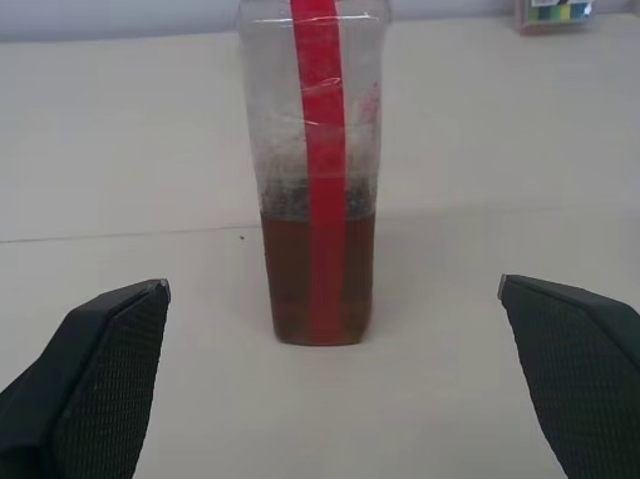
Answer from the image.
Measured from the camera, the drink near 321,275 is 18.2 cm away.
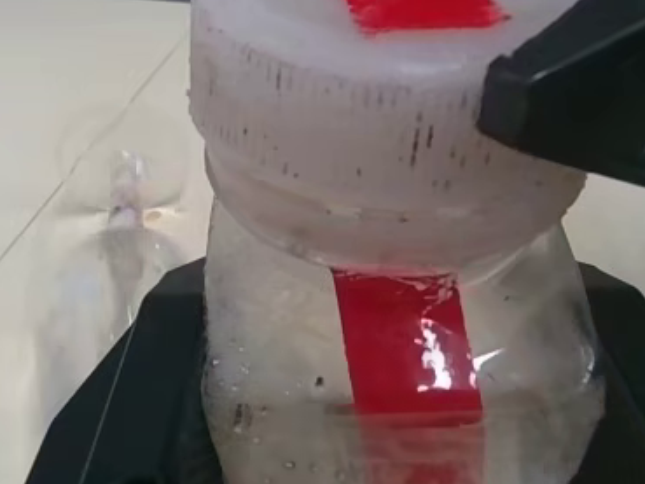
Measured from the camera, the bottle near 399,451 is 6.1 cm away.
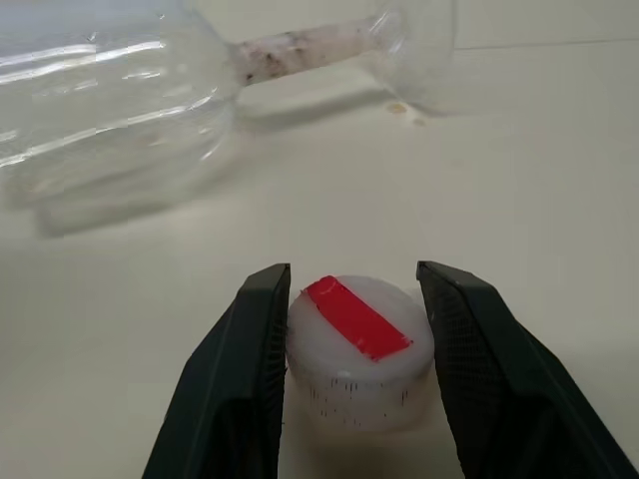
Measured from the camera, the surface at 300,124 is 18.3 cm away.
